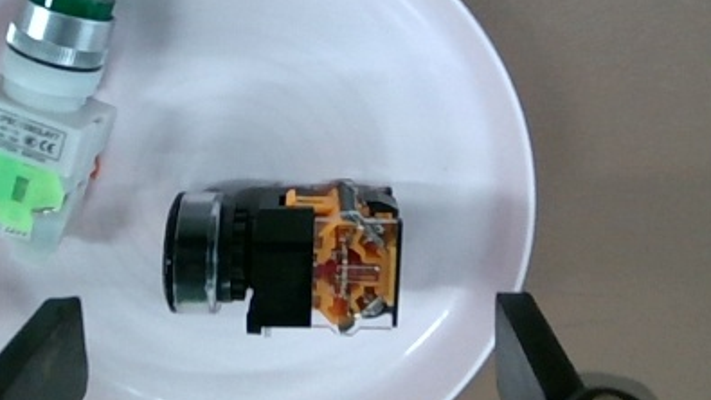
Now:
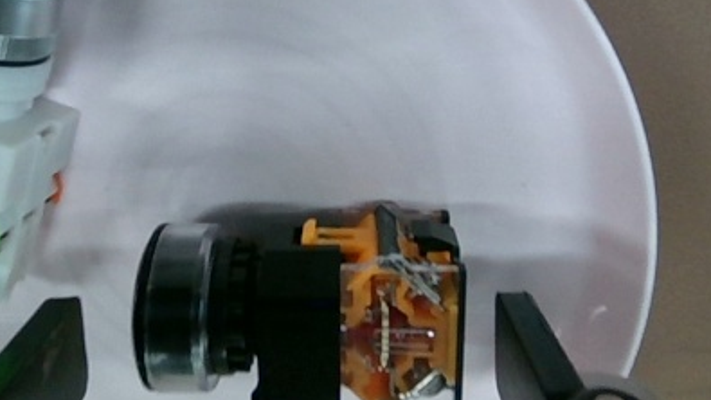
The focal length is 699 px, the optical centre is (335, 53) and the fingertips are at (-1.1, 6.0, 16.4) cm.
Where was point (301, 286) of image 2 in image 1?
[286, 234]
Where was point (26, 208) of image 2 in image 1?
[80, 178]
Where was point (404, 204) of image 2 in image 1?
[359, 181]
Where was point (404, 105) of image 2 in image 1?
[360, 107]
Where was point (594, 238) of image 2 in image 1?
[494, 205]
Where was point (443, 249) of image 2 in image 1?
[387, 211]
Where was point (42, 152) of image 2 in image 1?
[94, 136]
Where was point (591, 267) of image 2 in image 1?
[491, 225]
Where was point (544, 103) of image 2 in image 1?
[461, 109]
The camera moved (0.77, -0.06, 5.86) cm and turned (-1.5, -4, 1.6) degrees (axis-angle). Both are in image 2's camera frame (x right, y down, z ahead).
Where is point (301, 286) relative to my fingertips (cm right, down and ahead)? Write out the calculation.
In image 1: (286, 234)
Lens distortion: small
Without the rotation = (286, 234) rotated by (1.5, 4, -1.6) degrees = (340, 215)
Disparity in y = 215 − 286 = -71 px
Pixels from centre = 215 − 53 = 162 px
Depth = (focal length × move down − pixels from centre × move ahead) / disparity = (699 × (-0.06) − 162 × 5.86) / (-71) = (-41.94 − 949.32) / (-71) = -991.26 / (-71) = 14.0 cm
Right of the camera = (x − centre x) × depth / focal length = (301 − 335) × 14.0 / 699 = -0.7 cm
Down from the camera = (y − centre y) × depth / focal length = (286 − 53) × 14.0 / 699 = 4.7 cm
From the fingertips = (right, down, depth) − fingertips = (-0.7, 4.7, 14.0) − (-1.1, 6.0, 16.4) = (0.4, -1.3, -2.4) cm
Between the fingers? maybe
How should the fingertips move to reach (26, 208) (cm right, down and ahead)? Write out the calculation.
In image 1: (80, 178)
Lens distortion: small
Without the rotation = (80, 178) rotated by (1.5, 4, -1.6) degrees = (138, 163)
Disparity in x = 138 − 26 = 112 px
Pixels from centre = 138 − 335 = -197 px
Depth = (focal length × move right − pixels from centre × move ahead) / disparity = (699 × 0.77 − (-197) × 5.86) / 112 = (538.23 − (-1154.42)) / 112 = 1692.65 / 112 = 15.1 cm
Right of the camera = (x − centre x) × depth / focal length = (26 − 335) × 15.1 / 699 = -6.7 cm
Down from the camera = (y − centre y) × depth / focal length = (208 − 53) × 15.1 / 699 = 3.3 cm
From the fingertips = (right, down, depth) − fingertips = (-6.7, 3.3, 15.1) − (-1.1, 6.0, 16.4) = (-5.6, -2.7, -1.3) cm
Between the fingers? no
